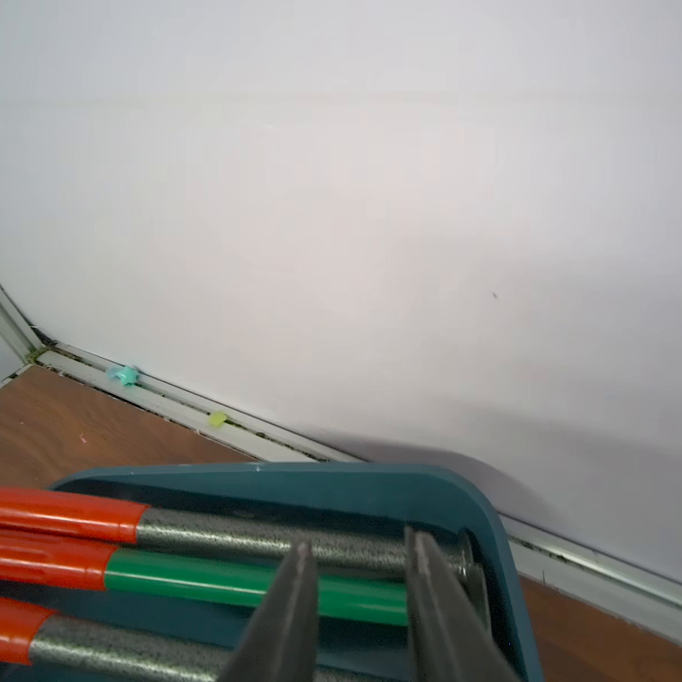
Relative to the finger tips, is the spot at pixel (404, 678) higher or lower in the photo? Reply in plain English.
In the photo, the spot at pixel (404, 678) appears lower than the finger tips.
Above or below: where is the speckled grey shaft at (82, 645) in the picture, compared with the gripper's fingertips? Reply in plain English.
In the picture, the speckled grey shaft at (82, 645) is below the gripper's fingertips.
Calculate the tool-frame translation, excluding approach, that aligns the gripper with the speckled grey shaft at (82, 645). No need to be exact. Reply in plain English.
It's 6 inches to the left and 6 inches down in the gripper's frame.
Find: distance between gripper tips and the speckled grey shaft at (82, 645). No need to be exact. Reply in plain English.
That's about 8 inches.
